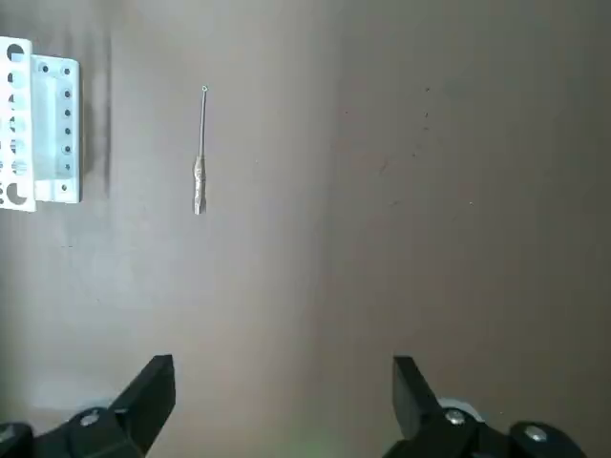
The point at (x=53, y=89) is 0.9 inches above the table.
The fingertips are 17.0 inches off the table.
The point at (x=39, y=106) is 1.4 inches above the table.
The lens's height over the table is 22.6 inches.
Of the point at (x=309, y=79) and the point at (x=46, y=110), the point at (x=46, y=110) is higher.
